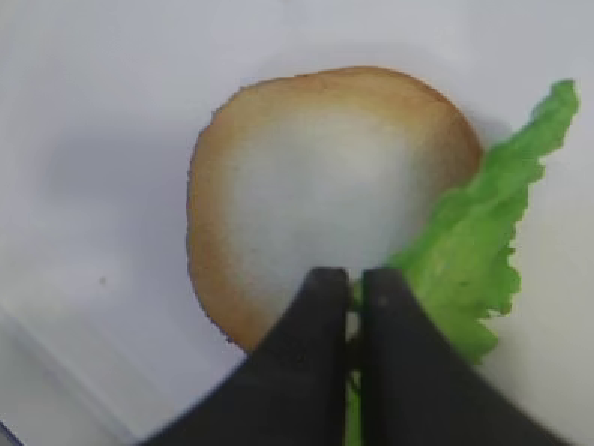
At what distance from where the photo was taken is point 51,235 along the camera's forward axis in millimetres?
276

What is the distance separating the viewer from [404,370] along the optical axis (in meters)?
0.085

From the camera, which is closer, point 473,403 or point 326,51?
point 473,403

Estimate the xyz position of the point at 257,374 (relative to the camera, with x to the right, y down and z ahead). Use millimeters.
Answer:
(-4, 17, 85)

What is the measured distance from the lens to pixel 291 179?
22.3 centimetres

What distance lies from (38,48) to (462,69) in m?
0.158

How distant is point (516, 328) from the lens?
216mm

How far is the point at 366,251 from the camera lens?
0.705 ft

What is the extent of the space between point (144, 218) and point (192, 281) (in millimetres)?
40

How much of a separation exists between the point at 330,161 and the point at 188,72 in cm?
7.0

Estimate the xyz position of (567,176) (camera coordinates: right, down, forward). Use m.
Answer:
(0.080, -0.014, 0.211)

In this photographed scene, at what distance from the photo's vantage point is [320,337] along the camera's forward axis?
94 mm

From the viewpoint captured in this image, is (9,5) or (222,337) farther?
(9,5)

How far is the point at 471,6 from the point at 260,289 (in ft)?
0.357

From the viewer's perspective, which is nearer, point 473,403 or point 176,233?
point 473,403

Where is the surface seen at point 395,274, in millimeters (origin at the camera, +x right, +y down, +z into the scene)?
(16, 8, 116)

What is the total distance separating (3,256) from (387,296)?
0.215 meters

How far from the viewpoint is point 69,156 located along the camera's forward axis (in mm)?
273

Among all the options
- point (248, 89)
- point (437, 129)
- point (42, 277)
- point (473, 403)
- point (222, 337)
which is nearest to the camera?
point (473, 403)

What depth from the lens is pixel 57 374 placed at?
275 mm

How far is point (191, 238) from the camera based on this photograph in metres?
0.235

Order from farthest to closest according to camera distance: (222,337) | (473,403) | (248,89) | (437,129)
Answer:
(222,337)
(248,89)
(437,129)
(473,403)

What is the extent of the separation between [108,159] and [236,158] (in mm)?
61
